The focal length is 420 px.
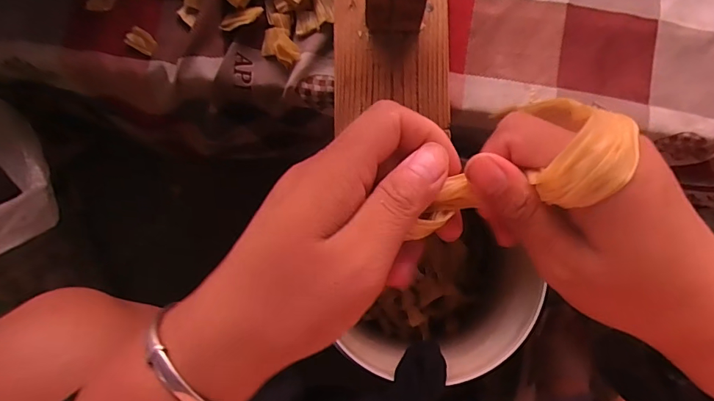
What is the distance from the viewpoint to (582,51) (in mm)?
352

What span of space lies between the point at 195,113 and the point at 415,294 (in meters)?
0.348

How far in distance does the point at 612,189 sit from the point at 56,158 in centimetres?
66.3

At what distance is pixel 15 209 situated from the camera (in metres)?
0.337

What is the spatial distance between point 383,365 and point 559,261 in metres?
0.324

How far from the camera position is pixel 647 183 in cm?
16.0

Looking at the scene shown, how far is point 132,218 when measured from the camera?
73.3cm

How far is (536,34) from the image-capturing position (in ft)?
1.157

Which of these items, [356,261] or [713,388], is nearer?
[356,261]

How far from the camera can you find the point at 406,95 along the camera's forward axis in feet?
1.042

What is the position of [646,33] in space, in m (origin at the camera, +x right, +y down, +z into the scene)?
(0.240, -0.139, 0.352)

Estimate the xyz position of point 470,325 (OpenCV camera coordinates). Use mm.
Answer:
(149, 164, 556)

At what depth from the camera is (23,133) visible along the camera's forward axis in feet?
1.345

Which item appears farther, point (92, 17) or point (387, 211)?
point (92, 17)

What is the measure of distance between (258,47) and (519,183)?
26.4 centimetres

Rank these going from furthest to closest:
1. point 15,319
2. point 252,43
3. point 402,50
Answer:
point 252,43, point 402,50, point 15,319

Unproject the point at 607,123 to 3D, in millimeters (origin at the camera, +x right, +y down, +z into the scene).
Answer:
(98, -30, 166)

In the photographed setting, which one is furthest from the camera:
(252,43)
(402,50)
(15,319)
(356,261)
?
(252,43)

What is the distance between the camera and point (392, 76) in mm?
320

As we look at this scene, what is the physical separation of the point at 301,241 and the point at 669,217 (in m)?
0.140

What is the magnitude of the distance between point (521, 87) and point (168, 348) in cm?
32.0

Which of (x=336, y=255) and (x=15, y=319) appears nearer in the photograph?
(x=336, y=255)

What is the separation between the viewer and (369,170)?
170 mm
